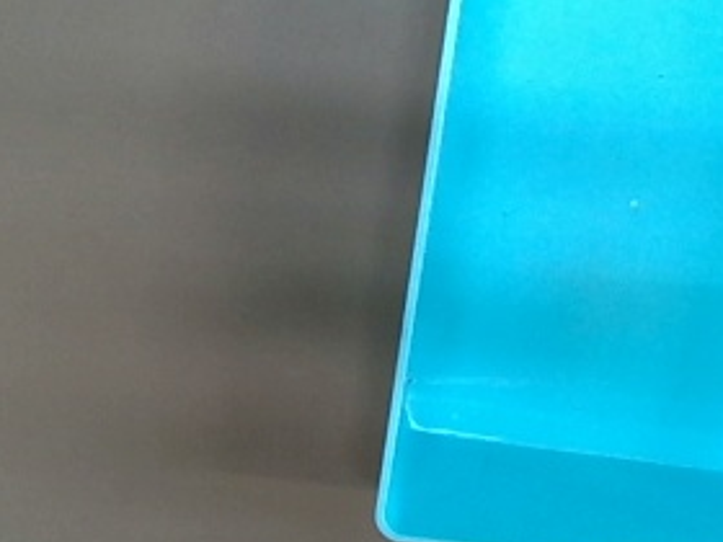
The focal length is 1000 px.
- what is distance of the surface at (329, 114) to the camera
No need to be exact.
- 0.53 m
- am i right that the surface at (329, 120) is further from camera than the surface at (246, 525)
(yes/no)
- no
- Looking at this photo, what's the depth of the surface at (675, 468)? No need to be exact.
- 0.59 m
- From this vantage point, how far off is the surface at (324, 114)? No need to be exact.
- 0.53 m
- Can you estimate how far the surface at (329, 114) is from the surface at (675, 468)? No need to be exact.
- 0.29 m
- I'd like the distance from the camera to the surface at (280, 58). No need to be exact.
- 0.52 m
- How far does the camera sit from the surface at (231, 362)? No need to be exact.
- 0.58 m
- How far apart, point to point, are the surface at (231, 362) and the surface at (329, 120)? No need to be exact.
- 0.15 m
